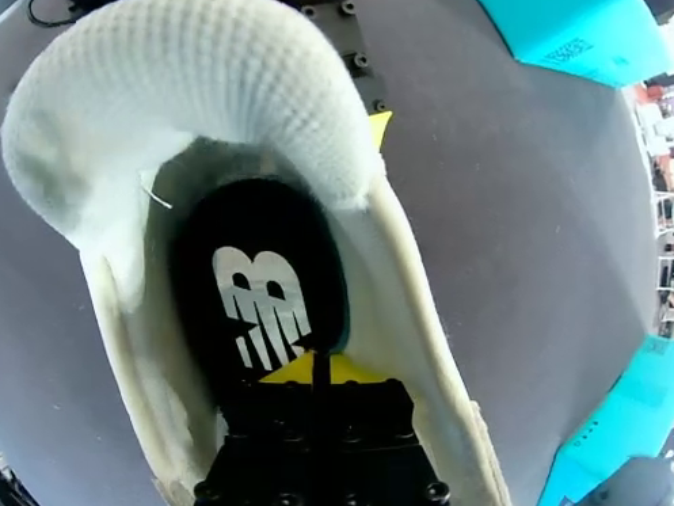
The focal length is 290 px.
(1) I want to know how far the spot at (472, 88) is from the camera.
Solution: 15.2 cm.
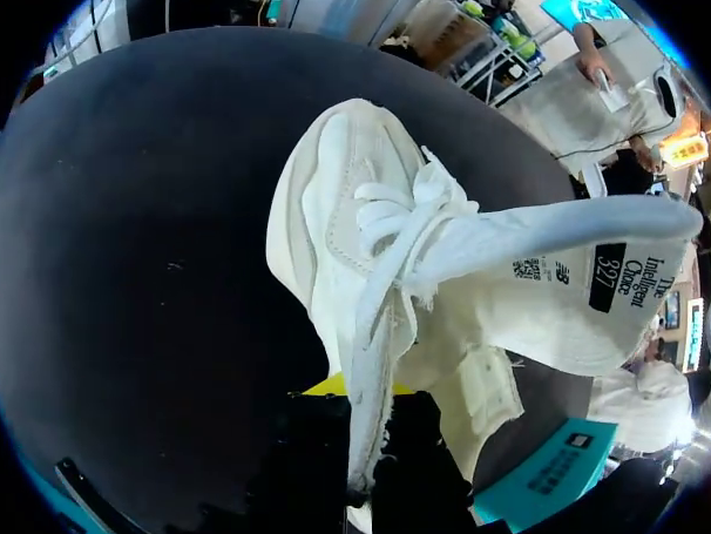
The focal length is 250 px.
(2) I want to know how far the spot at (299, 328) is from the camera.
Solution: 17.1 cm.
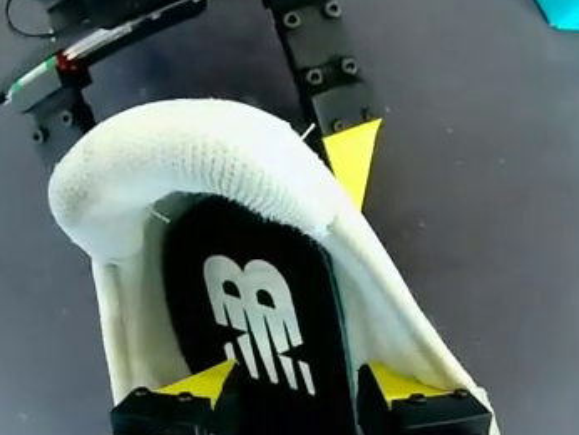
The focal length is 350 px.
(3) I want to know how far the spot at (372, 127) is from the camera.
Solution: 10.9 cm.
